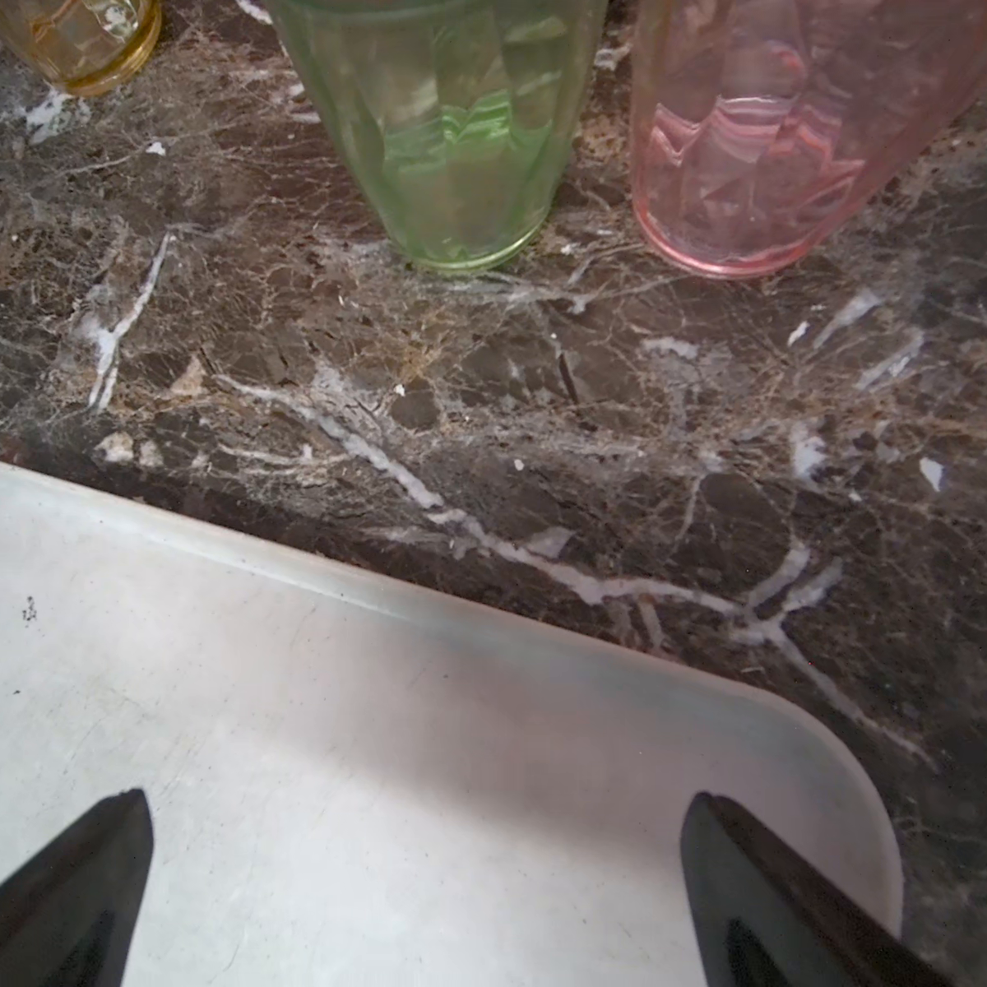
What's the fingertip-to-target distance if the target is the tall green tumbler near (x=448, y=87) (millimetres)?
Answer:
My estimate: 135 mm.
